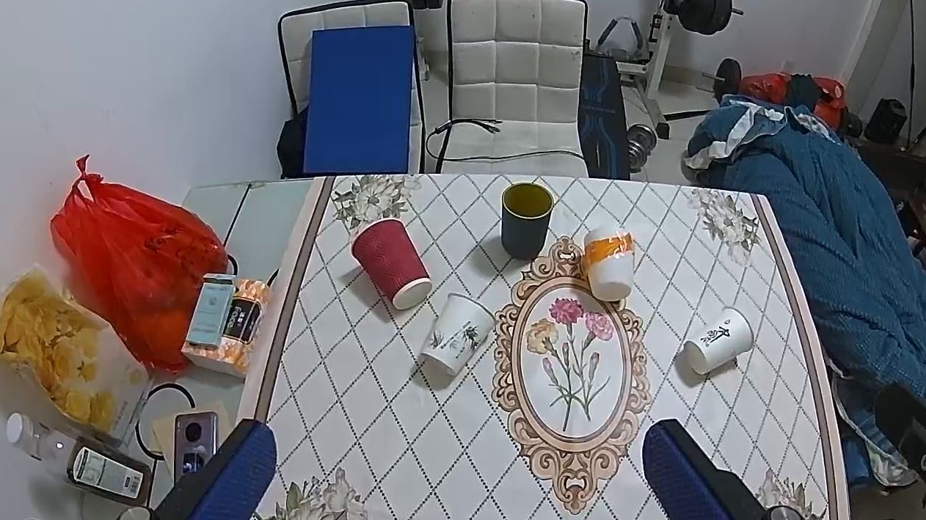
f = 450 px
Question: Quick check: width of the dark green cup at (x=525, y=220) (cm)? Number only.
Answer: 6.8

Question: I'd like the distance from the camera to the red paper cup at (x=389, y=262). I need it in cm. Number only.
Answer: 61.4

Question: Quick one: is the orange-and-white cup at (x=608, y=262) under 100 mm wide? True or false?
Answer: True.

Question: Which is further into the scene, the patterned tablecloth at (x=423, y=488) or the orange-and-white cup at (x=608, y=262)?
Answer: orange-and-white cup

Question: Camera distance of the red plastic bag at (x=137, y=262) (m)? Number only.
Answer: 0.529

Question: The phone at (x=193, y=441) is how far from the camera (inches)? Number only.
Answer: 21.0

